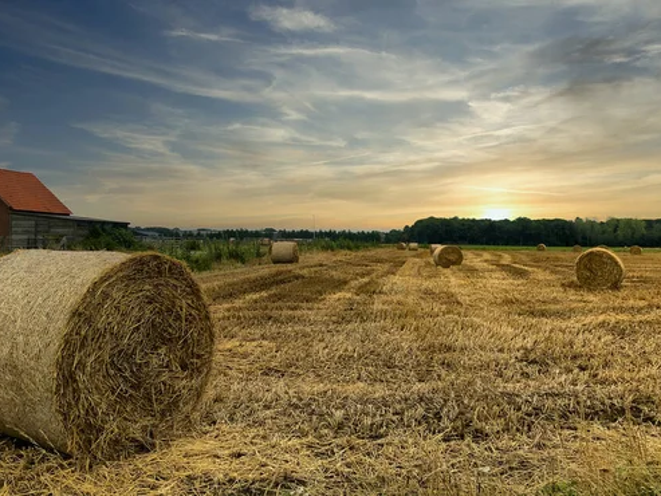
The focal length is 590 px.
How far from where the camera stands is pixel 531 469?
15.5 feet

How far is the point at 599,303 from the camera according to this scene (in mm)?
14993

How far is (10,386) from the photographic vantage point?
16.6ft

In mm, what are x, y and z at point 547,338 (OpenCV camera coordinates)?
(3662, 1528, 9952)

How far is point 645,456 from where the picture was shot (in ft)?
14.8

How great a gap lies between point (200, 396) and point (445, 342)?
183 inches

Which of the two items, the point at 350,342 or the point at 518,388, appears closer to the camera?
the point at 518,388

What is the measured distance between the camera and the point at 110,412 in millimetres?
5370

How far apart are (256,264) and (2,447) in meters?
25.5

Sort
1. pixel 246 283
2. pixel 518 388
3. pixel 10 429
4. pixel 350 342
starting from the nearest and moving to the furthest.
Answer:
pixel 10 429 < pixel 518 388 < pixel 350 342 < pixel 246 283

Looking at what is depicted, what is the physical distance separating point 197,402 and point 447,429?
2548mm

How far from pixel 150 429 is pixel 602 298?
46.2 ft

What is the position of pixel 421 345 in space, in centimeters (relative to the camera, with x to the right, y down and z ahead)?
(145, 155, 939)

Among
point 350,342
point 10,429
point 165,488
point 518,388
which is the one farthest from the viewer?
point 350,342

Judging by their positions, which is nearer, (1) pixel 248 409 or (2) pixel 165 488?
(2) pixel 165 488

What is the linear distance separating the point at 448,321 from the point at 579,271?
10047 mm

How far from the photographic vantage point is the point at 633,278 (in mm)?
23422

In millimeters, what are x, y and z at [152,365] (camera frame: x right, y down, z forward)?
(-1776, 1169, 5833)

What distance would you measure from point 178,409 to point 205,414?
0.32 meters

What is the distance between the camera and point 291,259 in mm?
30559

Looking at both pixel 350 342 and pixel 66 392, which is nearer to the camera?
pixel 66 392

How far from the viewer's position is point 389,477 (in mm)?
4446

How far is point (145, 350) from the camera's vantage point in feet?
19.2
